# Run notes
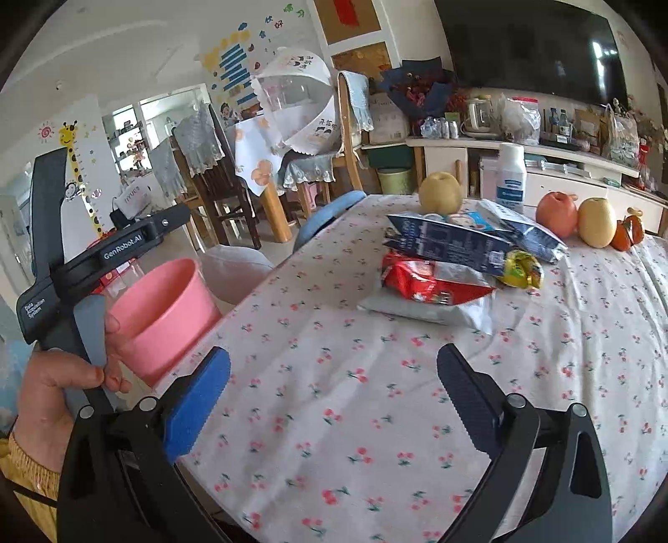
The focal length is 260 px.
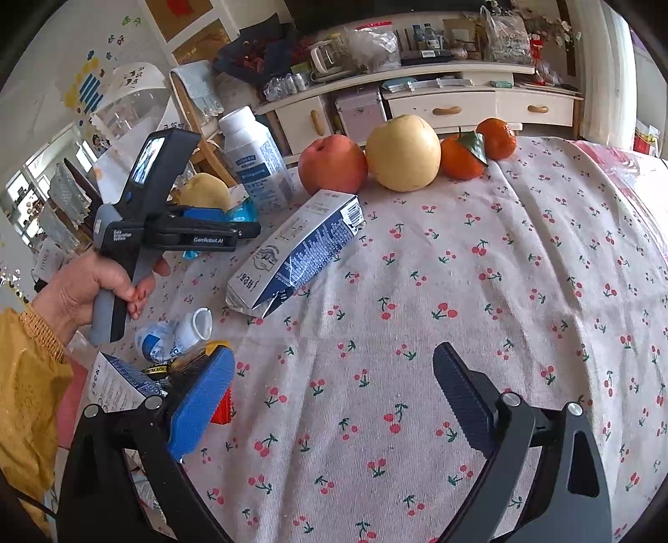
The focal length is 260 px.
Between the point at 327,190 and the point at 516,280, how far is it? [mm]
181
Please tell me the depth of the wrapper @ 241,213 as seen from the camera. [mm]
291
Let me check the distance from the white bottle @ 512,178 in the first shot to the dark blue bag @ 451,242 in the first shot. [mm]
197
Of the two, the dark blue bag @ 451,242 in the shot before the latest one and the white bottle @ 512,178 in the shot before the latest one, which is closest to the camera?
dark blue bag
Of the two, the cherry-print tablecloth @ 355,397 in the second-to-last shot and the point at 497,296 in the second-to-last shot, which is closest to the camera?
cherry-print tablecloth @ 355,397 in the second-to-last shot
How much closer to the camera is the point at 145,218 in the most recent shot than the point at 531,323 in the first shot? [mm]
33
